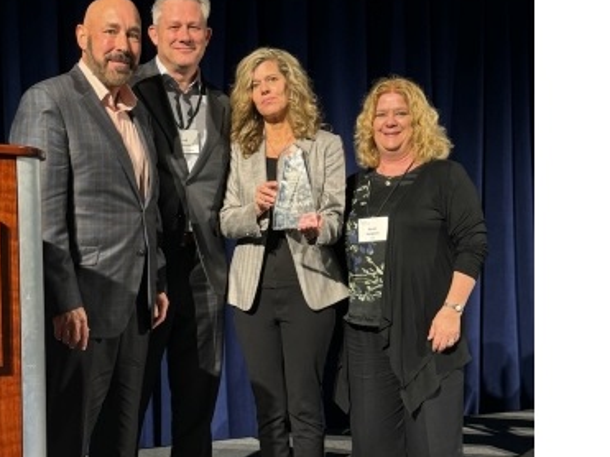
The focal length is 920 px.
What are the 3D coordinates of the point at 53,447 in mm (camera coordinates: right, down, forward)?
(-553, 484, 1958)

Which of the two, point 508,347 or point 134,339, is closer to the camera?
point 134,339

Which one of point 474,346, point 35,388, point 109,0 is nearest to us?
point 35,388

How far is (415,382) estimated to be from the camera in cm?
240

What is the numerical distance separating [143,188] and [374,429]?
91cm

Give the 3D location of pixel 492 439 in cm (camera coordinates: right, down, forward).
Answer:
(82, 93, 407)

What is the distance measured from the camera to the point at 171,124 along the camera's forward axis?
2.32 m

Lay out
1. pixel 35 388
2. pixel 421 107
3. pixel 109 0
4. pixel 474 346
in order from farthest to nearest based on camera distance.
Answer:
pixel 474 346
pixel 421 107
pixel 109 0
pixel 35 388

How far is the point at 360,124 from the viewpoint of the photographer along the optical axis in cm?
250

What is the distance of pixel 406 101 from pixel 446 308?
1.79ft

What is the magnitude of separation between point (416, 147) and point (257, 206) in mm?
471

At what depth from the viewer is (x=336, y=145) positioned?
7.81ft

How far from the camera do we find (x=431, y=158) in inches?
95.6

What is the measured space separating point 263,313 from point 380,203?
422mm

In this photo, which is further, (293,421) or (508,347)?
(508,347)

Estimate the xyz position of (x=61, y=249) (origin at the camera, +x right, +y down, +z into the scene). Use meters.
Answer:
(-0.52, 0.04, 1.91)

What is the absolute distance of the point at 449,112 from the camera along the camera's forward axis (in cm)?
493

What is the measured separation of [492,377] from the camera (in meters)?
4.92

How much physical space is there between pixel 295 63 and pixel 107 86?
0.51m

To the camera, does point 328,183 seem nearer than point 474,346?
Yes

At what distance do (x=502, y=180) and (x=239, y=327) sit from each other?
116 inches

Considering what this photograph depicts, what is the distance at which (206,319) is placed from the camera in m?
2.29

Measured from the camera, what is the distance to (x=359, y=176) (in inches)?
98.6
